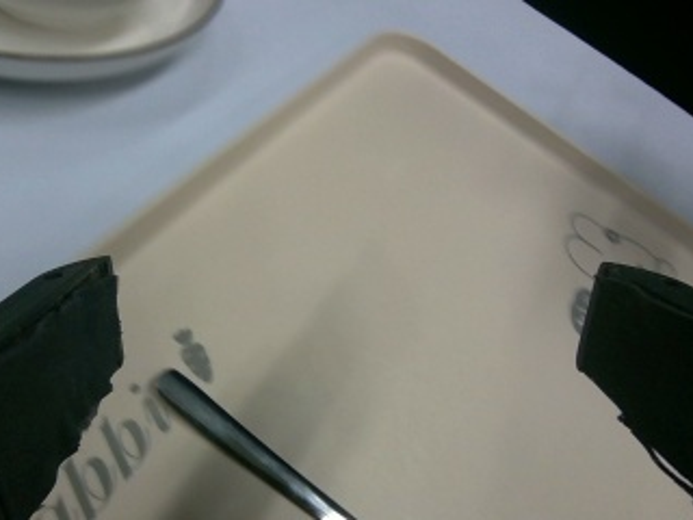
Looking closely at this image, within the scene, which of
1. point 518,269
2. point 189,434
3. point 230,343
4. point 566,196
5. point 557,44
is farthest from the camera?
point 557,44

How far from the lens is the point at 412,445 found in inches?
6.67

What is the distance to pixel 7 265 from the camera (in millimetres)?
147

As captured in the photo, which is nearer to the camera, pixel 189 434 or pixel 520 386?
pixel 189 434

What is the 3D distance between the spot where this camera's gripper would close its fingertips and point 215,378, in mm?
66

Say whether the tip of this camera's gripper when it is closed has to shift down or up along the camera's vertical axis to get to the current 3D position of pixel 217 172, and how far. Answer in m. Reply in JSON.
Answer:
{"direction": "up", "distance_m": 0.044}

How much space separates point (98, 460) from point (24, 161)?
116 mm

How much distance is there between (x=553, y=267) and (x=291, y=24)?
8.21 inches

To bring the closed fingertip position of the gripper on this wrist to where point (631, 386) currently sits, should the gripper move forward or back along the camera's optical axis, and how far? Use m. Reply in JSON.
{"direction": "back", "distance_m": 0.034}

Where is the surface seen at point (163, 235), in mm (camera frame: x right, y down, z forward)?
(-69, -9, 172)

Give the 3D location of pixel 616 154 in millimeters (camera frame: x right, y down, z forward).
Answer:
(193, -76, 355)

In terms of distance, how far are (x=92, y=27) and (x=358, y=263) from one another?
0.153 meters

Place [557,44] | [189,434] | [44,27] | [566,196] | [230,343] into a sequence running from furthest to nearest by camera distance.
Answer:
1. [557,44]
2. [566,196]
3. [44,27]
4. [230,343]
5. [189,434]

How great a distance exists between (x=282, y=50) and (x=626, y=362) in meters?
0.249

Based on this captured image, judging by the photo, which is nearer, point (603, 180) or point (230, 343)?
point (230, 343)

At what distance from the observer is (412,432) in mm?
172

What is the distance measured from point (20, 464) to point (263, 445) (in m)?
0.097

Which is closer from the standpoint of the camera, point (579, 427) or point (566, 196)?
point (579, 427)

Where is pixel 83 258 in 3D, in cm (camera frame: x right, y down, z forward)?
(-8.7, 0.0, 14.8)

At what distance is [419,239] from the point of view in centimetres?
22.6

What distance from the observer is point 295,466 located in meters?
0.149

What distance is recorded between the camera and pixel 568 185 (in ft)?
0.991

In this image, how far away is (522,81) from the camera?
36.3 cm

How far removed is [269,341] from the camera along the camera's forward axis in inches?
6.63

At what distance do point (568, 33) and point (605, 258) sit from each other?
27.4cm

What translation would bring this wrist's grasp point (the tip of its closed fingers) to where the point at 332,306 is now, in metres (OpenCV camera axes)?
(-0.005, 0.011, 0.073)

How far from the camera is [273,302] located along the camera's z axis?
0.581 feet
